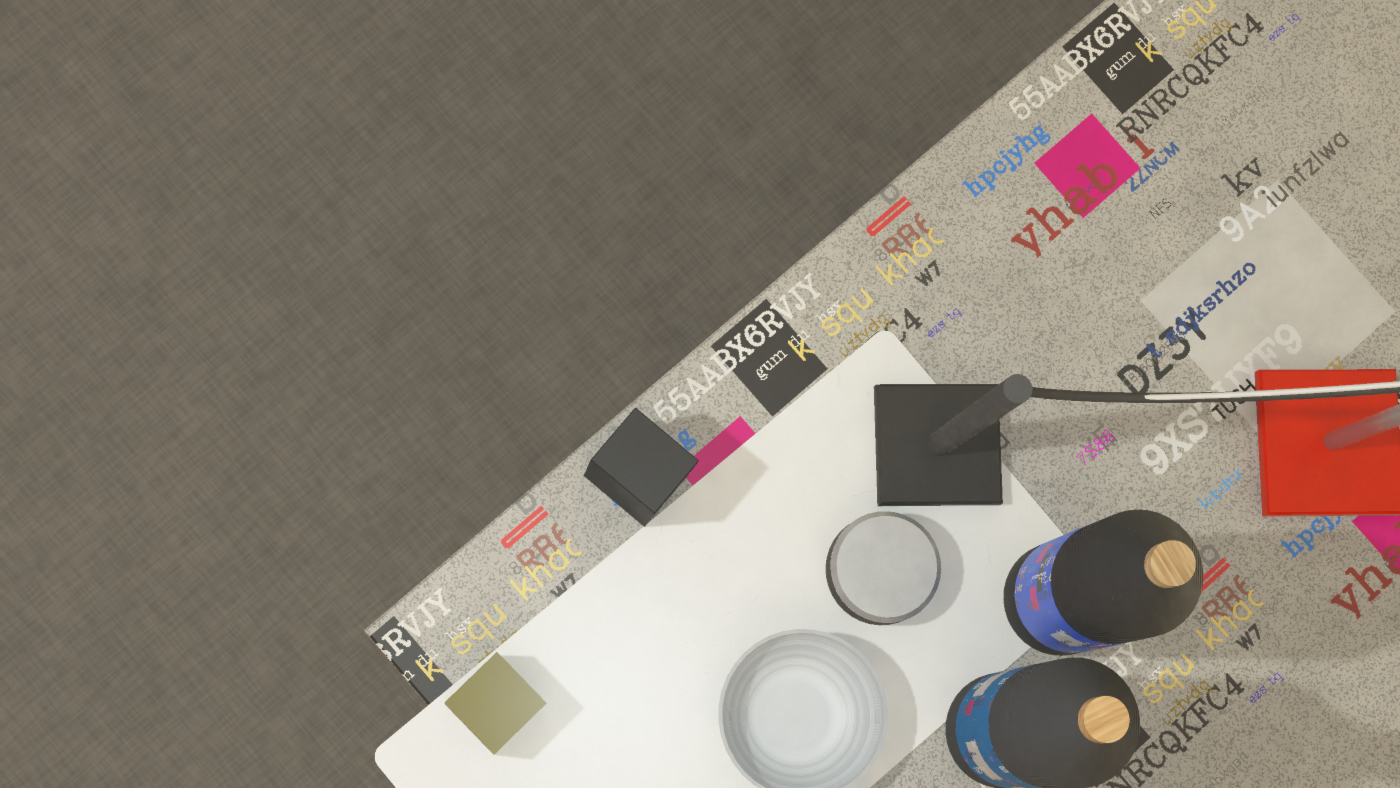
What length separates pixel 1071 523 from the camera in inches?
76.74

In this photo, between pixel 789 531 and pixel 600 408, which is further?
pixel 600 408

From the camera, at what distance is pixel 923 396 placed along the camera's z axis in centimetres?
193.6

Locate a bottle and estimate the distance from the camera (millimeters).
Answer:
(1044, 726), 1658 millimeters

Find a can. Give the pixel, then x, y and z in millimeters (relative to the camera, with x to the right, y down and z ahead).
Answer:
[883,568], at (139, 132, 1892)

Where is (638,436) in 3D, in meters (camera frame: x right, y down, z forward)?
(-0.045, 0.031, 1.828)

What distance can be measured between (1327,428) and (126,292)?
124.5 centimetres

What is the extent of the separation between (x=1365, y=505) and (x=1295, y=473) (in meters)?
0.061

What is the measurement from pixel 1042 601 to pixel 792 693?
21.4cm

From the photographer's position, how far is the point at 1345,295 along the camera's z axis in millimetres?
2000

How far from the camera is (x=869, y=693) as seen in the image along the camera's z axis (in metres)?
1.888

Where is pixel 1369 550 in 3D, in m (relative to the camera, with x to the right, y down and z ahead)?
(0.527, 0.123, 1.970)

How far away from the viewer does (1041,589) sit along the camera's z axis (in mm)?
1808

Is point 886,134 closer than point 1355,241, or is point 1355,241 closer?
point 1355,241

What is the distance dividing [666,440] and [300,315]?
85.3 cm

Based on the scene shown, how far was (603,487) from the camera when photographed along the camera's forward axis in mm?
1891

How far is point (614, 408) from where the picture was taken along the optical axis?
8.523 ft

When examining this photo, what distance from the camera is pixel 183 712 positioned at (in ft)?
8.225
